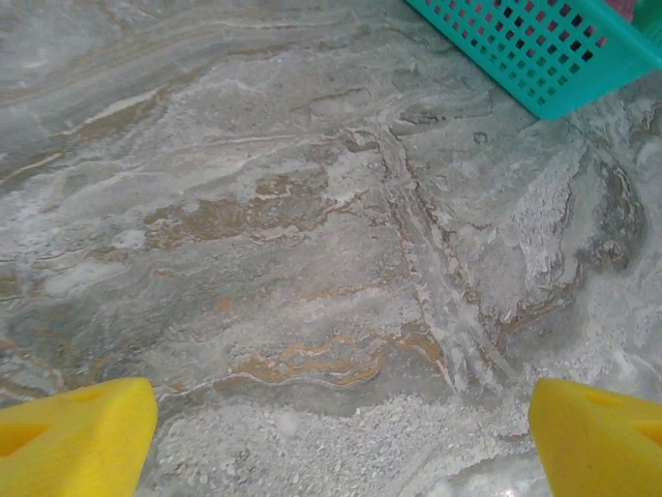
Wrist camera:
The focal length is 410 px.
[request] Give me the direct distance from the spot at pixel (x=368, y=238) to the spot at pixel (x=81, y=354). Give it in cm. Number only.
[reply] 17
[request] How much is the distance from the spot at pixel (x=433, y=75) to the spot at pixel (x=293, y=380) (cm)? Number only.
[reply] 27
[request] I'm checking: the spot at pixel (x=368, y=238) further than 10 centimetres from the camera? Yes or no?
[reply] yes
